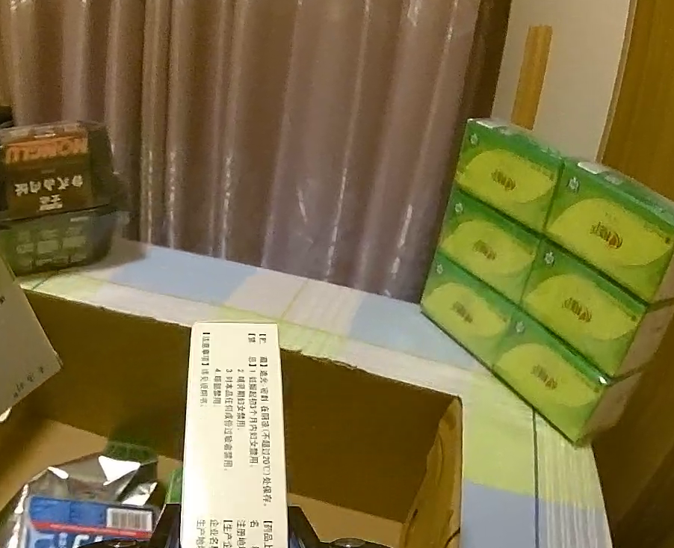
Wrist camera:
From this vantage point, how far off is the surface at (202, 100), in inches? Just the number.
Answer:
58.0
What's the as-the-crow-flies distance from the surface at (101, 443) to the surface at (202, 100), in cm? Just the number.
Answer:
124.8
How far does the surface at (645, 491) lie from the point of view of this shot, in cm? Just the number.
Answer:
78.1
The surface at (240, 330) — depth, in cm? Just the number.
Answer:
14.7
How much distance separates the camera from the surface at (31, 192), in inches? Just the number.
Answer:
22.1
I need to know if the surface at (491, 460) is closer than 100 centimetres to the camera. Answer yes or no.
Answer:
yes
